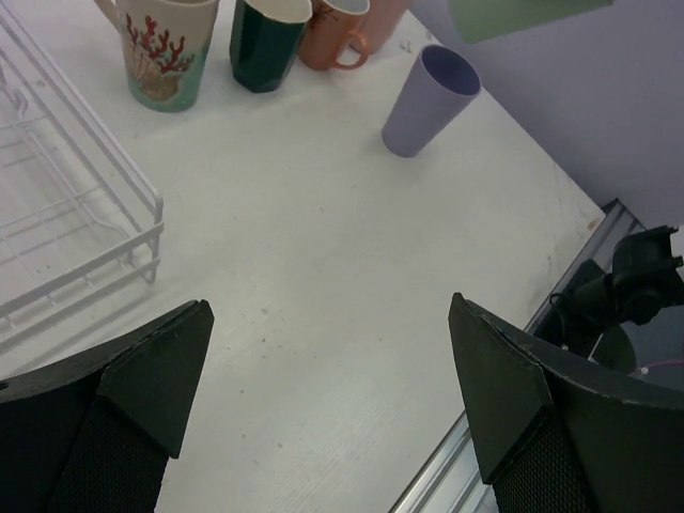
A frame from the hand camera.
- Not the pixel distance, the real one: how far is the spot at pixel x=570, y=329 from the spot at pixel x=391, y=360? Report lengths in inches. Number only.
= 10.1
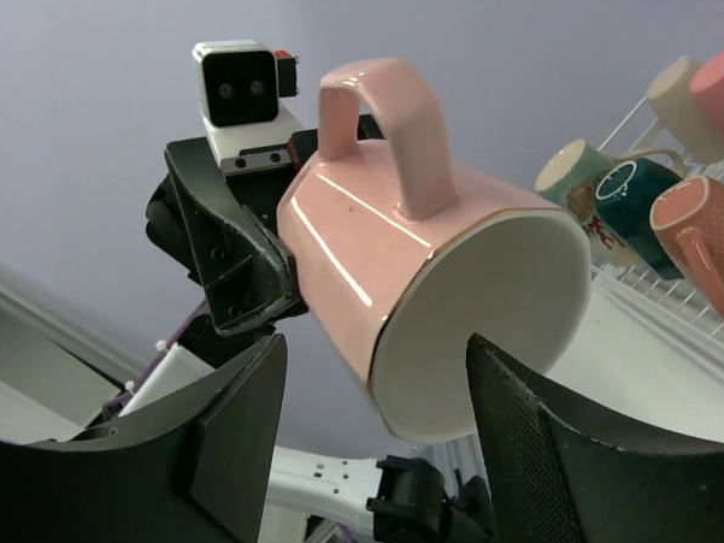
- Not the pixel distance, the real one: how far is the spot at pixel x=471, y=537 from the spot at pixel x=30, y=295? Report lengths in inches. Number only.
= 29.5
